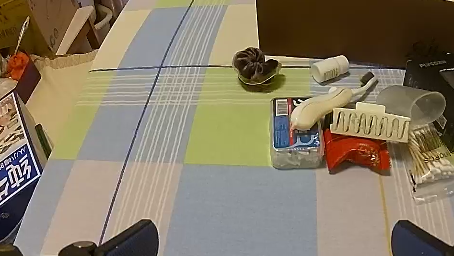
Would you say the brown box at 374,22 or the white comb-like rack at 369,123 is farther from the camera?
the brown box
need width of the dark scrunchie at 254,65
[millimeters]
63 millimeters
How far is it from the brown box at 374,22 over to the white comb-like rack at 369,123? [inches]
6.2 inches
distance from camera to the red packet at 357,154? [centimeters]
36.9 centimeters
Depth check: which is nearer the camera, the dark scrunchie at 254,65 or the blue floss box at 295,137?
the blue floss box
